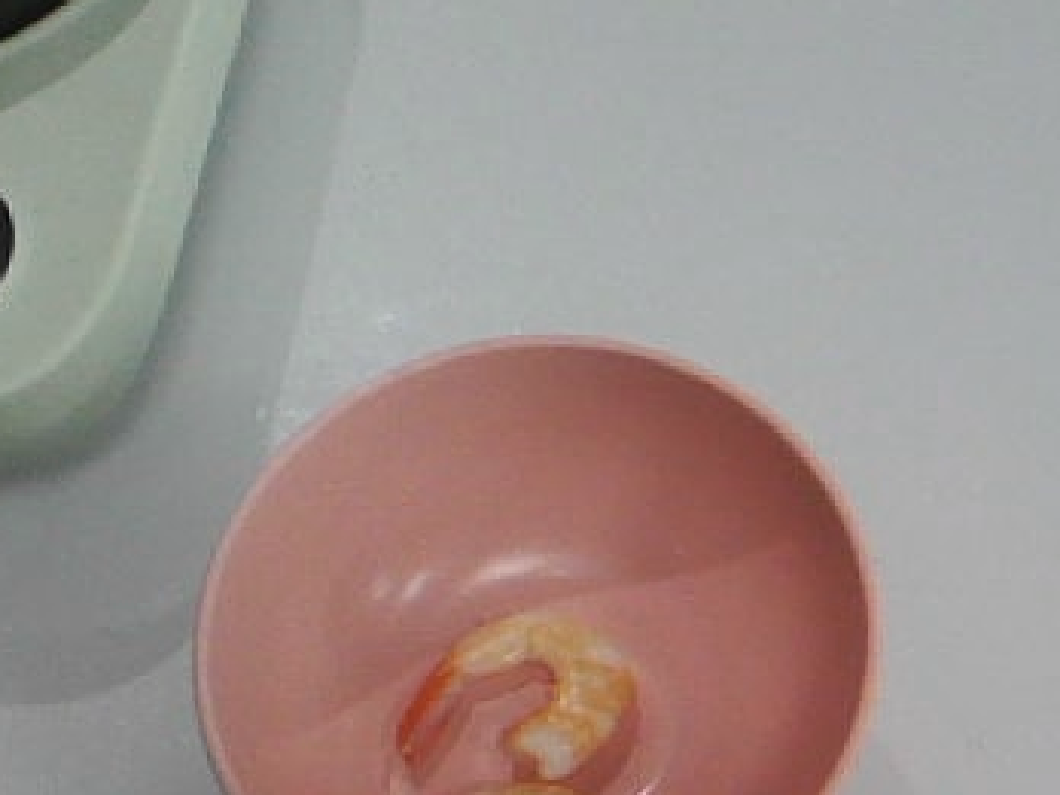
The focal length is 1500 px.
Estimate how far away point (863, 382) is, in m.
0.39
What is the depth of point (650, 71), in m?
0.44
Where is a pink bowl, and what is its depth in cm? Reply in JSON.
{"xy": [595, 482], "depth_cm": 34.5}
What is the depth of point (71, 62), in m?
0.36
